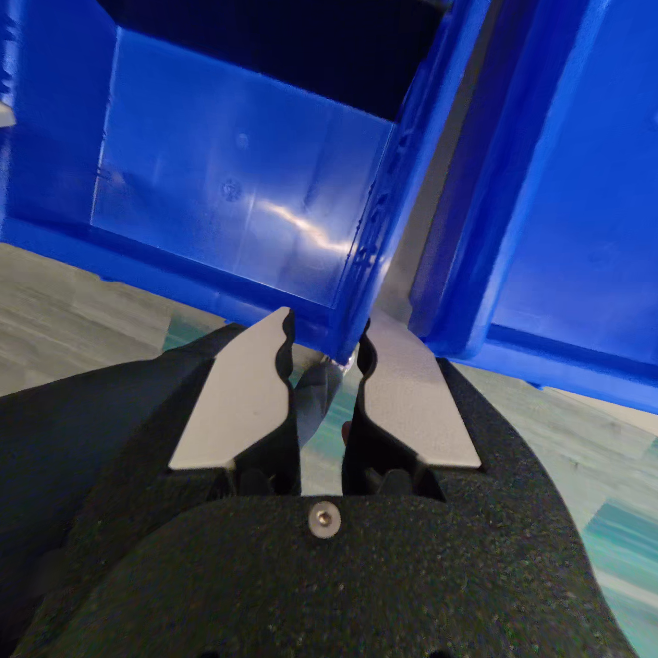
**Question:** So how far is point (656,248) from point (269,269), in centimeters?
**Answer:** around 26.6 cm

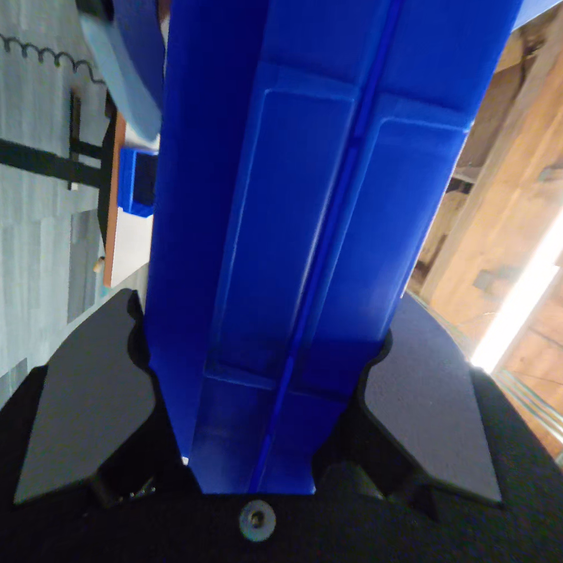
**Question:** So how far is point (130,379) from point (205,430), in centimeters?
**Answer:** around 3.9 cm

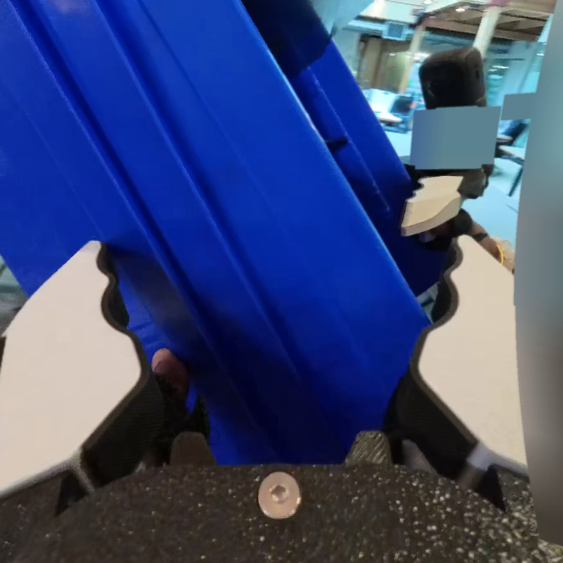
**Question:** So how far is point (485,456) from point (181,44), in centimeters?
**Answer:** around 11.4 cm

